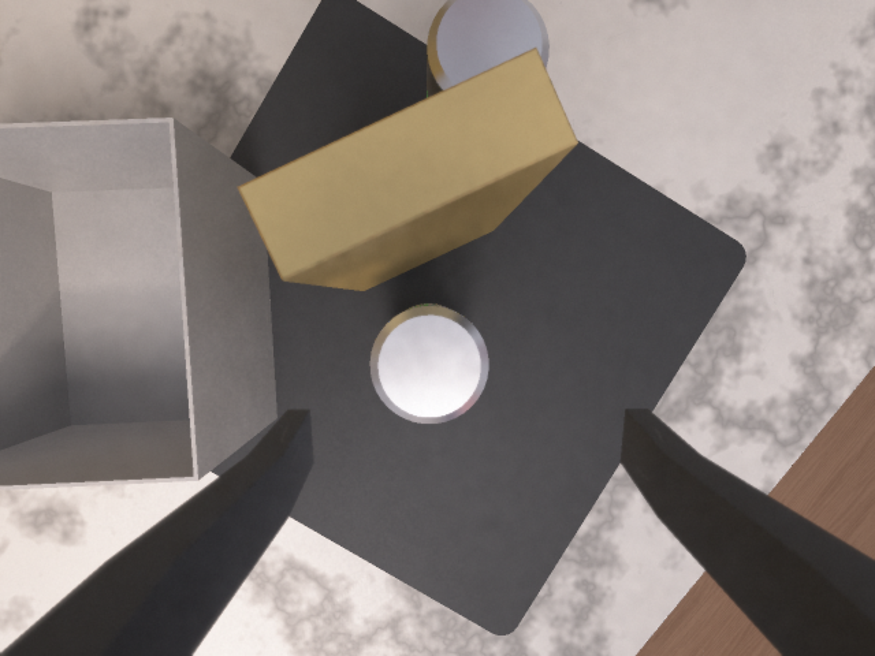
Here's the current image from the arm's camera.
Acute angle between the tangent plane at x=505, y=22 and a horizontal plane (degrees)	0°
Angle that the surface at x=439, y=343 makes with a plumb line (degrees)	90°
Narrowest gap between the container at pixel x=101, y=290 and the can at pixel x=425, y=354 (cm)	8.1 centimeters
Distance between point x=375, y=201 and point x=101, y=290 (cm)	28.8 centimeters
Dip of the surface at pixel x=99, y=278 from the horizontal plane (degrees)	0°
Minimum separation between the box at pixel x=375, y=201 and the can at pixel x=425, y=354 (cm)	2.4 centimeters
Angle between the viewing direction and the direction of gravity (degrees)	3°
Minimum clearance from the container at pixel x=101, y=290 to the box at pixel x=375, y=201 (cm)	5.3 centimeters
